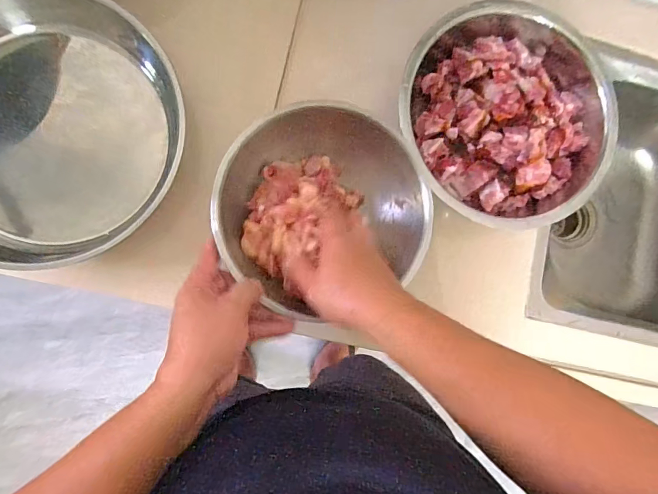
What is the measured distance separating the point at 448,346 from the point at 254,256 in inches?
8.74

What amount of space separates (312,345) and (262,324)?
0.857 m

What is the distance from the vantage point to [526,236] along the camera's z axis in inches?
21.44

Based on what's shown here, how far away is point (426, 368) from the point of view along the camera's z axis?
0.312 m

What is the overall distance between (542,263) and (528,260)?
0.069 feet

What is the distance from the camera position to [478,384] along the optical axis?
30.0 centimetres

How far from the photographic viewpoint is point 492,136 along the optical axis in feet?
1.588

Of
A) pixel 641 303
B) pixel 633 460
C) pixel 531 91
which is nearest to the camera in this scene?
pixel 633 460

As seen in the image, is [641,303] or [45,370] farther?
[45,370]

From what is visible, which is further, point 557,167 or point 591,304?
point 591,304

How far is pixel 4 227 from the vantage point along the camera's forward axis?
2.315 ft

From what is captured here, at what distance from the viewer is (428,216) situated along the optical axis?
437 mm

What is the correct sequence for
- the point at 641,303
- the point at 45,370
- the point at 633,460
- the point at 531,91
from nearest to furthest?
the point at 633,460, the point at 531,91, the point at 641,303, the point at 45,370

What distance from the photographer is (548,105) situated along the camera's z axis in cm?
50.5

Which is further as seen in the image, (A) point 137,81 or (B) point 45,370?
(B) point 45,370

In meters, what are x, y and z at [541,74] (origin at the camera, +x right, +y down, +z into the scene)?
(0.256, -0.208, 0.500)

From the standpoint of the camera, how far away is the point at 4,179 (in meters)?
0.677

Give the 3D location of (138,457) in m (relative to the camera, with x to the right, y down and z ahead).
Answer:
(-0.136, 0.151, 0.290)

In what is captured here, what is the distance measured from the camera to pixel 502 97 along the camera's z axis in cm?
48.9

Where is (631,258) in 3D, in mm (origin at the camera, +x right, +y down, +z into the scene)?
(558, 21, 768)

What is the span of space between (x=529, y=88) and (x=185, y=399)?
492 mm

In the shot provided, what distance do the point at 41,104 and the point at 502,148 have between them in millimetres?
707

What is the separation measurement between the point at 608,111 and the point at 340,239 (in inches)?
14.13
